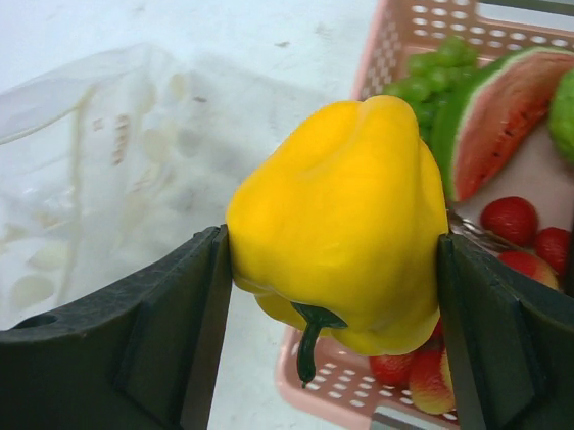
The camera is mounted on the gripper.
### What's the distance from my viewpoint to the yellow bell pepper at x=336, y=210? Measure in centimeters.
Approx. 11.8 centimeters.

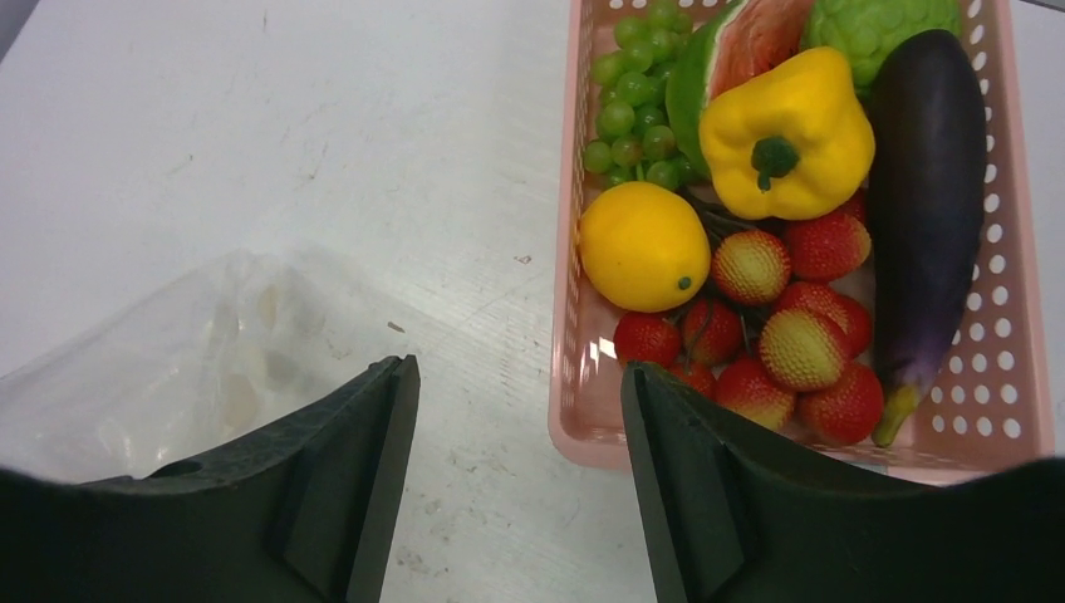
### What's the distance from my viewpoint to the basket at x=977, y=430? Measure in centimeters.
Approx. 25.2 centimeters.

